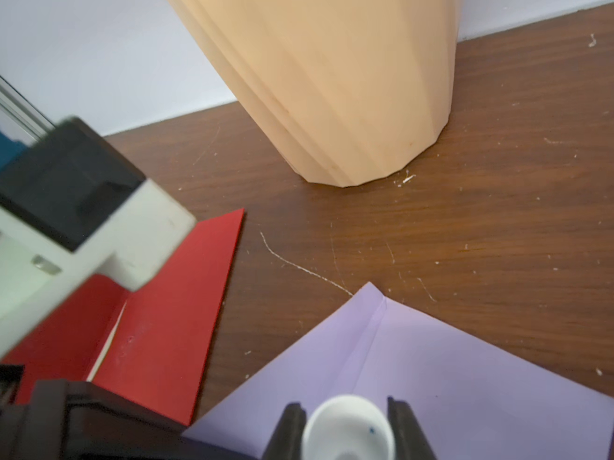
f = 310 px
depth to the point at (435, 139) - 26 centimeters
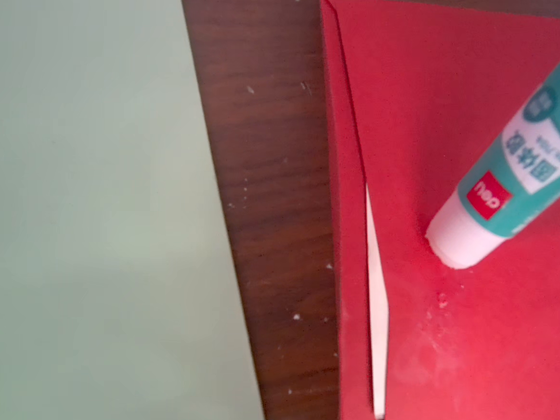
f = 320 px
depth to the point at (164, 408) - 10 centimeters
